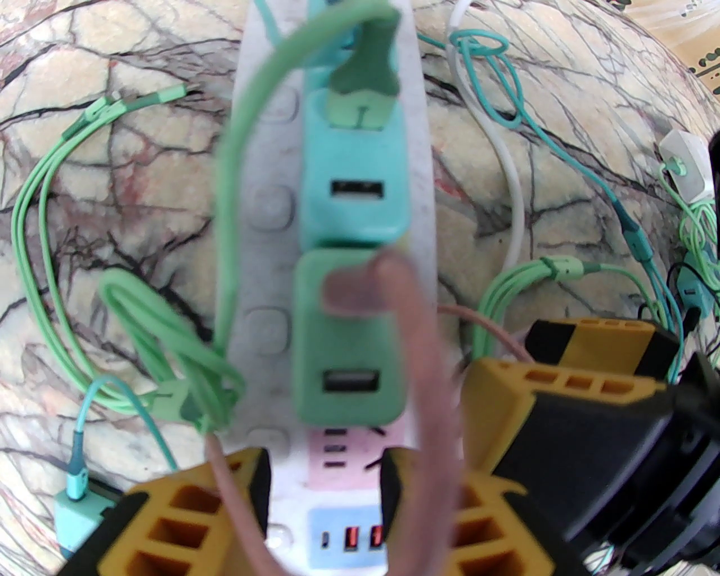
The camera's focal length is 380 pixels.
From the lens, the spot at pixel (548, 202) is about 17.0 centimeters away.
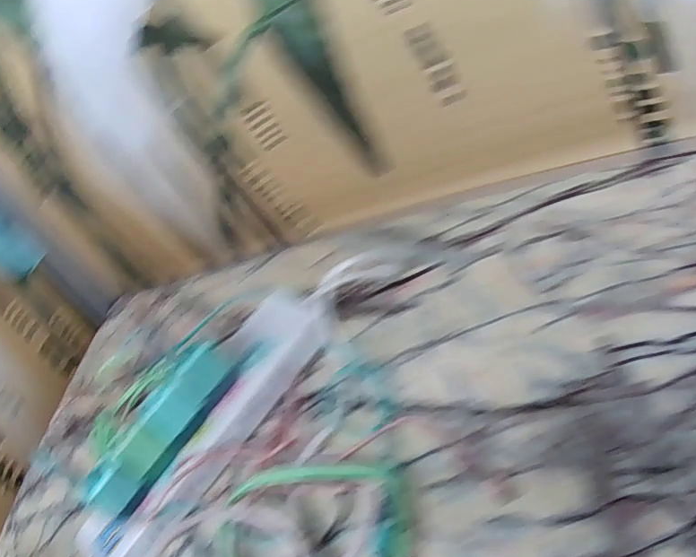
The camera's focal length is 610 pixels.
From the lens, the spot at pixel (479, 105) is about 52.0 centimeters away.
